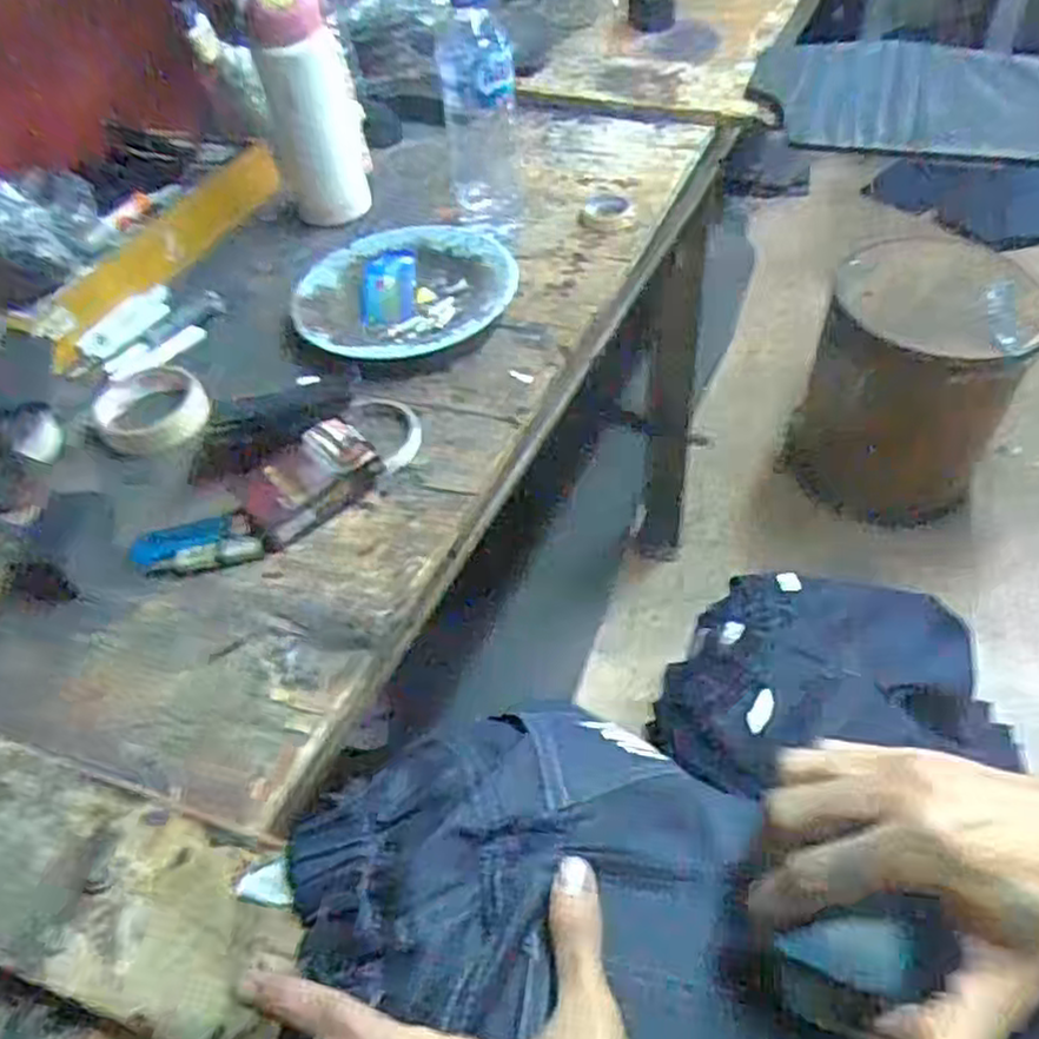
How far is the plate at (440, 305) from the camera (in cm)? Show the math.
Edges: (289, 315), (519, 272)
Physical span ≈ 20.8 cm
Span in the image = √((519 - 289)² + (315 - 272)²) = 234 px
Focal length ≈ 860 px
Depth = focal length × physical span / span in the image = 860 × 20.8 / 234 = 76.4 cm
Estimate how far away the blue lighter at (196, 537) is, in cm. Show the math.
Edges: (129, 558), (246, 520)
Physical span ≈ 8.6 cm
Span in the image = √((246 - 129)² + (558 - 520)²) = 123 px
Depth = focal length × physical span / span in the image = 860 × 8.6 / 123 = 60.1 cm
